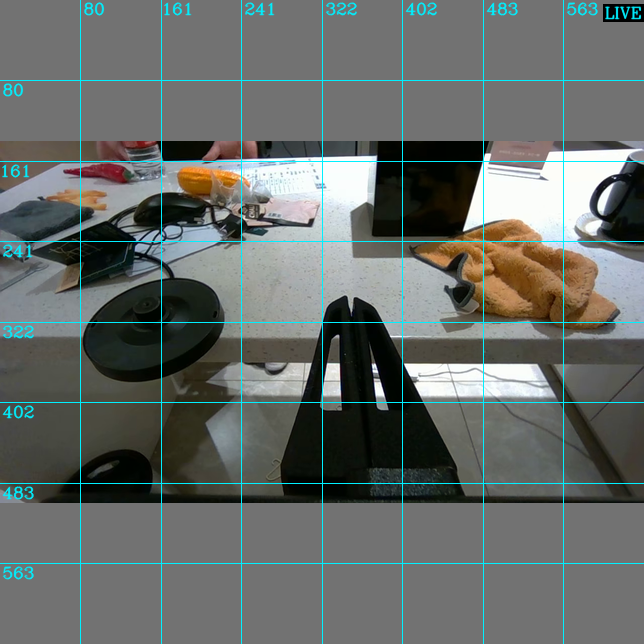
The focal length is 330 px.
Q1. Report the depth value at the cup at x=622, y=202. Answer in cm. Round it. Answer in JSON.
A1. {"answer_cm": 43}

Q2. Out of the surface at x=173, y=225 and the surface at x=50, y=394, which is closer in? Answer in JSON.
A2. {"answer": "surface at x=173, y=225"}

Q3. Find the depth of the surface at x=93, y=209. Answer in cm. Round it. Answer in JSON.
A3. {"answer_cm": 58}

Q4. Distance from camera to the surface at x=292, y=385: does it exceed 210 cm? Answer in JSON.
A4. {"answer": false}

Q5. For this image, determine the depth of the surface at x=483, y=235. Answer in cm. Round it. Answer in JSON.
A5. {"answer_cm": 46}

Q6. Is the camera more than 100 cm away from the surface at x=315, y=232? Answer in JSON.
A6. {"answer": false}

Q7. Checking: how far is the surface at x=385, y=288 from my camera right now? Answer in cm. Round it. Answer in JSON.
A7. {"answer_cm": 40}

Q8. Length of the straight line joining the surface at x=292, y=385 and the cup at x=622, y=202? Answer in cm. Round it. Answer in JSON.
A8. {"answer_cm": 116}

